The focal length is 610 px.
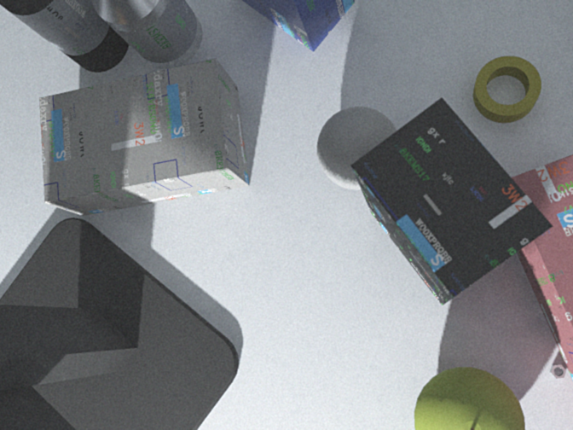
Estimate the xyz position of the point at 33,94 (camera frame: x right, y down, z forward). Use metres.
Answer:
(-0.250, -0.119, 0.603)

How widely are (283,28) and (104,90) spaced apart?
168 mm

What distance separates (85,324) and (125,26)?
24.2 centimetres

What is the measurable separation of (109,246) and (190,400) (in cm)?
15.4

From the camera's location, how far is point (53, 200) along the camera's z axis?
50.6cm

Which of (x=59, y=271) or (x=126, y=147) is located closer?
(x=126, y=147)

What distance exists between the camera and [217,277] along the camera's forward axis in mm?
532

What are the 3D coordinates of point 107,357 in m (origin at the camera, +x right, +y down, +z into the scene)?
(-0.141, 0.112, 0.481)

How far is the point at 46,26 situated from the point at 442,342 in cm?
40.9

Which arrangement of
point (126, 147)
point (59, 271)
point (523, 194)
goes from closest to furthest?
1. point (523, 194)
2. point (126, 147)
3. point (59, 271)

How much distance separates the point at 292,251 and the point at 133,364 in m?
0.167

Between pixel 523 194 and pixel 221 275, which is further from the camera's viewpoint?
pixel 221 275

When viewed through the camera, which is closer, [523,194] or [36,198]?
[523,194]

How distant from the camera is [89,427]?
0.523m

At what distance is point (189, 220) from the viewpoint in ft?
1.792

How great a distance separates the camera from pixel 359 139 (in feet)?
1.504

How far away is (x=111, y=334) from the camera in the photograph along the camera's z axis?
51.3 centimetres

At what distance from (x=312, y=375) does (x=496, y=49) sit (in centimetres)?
31.1

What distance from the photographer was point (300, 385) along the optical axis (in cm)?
50.2

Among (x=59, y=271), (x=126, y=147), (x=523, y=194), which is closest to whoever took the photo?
(x=523, y=194)

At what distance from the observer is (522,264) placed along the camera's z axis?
0.479 m

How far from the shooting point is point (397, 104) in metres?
0.525

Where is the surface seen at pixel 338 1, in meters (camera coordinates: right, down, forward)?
(0.044, -0.181, 0.521)
